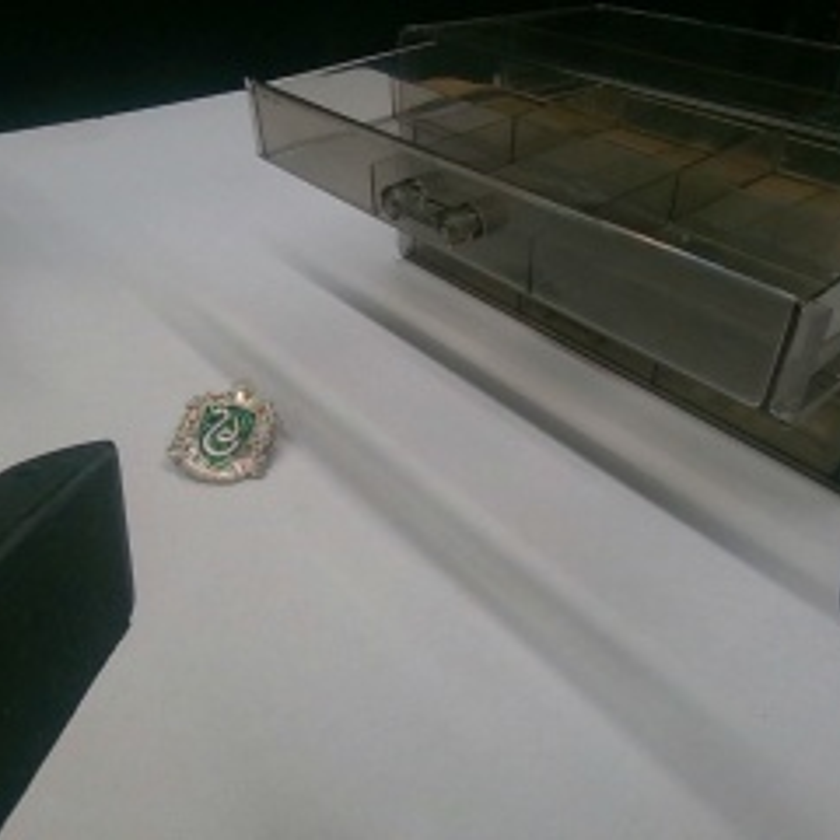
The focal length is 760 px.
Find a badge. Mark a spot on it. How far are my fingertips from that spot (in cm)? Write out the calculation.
Where the fingertips would meet: pixel (461, 464), depth: about 11.2 cm
Badge: pixel (225, 432), depth: about 25.5 cm
Ahead = object depth - fingertip depth = 25.5 - 11.2 = 14.3 cm
Right of the fingertips: about -6.8 cm
Down from the fingertips: about -0.2 cm
Distance = sqrt(ahead^2 + right^2 + down^2) = sqrt(14.3^2 + (-6.8)^2 + (-0.2)^2) = 15.8 cm
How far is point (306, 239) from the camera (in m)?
0.404
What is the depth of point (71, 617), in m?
0.077
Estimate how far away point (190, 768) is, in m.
0.172
